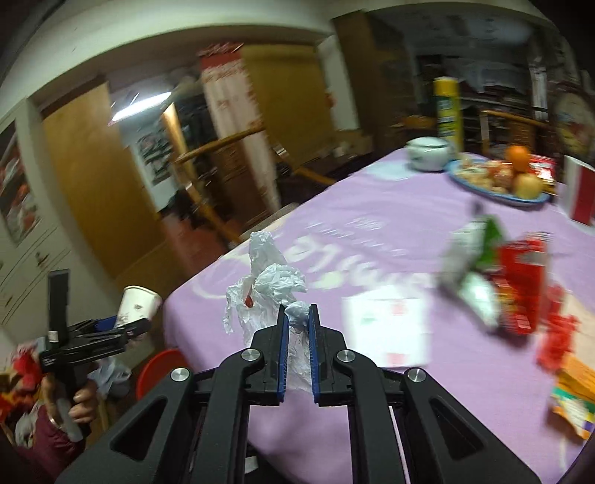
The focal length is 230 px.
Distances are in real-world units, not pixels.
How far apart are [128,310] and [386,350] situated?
12.69 inches

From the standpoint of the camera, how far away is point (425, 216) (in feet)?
1.256

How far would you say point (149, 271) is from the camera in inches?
56.20

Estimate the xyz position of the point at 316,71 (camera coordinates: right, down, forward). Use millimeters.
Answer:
(198, -2018, 1947)

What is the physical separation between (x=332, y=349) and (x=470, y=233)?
0.650 feet

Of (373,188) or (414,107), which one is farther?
(414,107)

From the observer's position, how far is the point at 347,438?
5.58 inches

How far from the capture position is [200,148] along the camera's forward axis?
872mm

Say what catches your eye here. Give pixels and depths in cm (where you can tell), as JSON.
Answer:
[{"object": "red bin", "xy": [158, 370], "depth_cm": 47.4}, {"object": "fruit plate", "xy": [498, 178]}, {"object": "crumpled clear plastic bag", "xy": [268, 279]}, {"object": "yellow can", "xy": [448, 108], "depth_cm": 46.6}, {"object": "purple table", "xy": [391, 231], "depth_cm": 37.1}, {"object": "white lidded bowl", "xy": [428, 152], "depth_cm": 52.3}]

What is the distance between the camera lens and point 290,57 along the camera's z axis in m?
1.675

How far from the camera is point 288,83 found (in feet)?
5.852

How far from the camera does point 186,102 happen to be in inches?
112.12

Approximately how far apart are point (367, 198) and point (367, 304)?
0.998ft

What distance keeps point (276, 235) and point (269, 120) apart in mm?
1806

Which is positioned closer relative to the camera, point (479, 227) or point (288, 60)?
point (479, 227)

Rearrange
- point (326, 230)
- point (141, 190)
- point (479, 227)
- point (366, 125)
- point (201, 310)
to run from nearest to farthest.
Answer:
point (479, 227)
point (201, 310)
point (326, 230)
point (141, 190)
point (366, 125)

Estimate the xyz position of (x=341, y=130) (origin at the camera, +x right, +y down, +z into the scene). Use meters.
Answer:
(0.470, -1.348, 2.230)

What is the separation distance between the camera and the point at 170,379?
60 millimetres
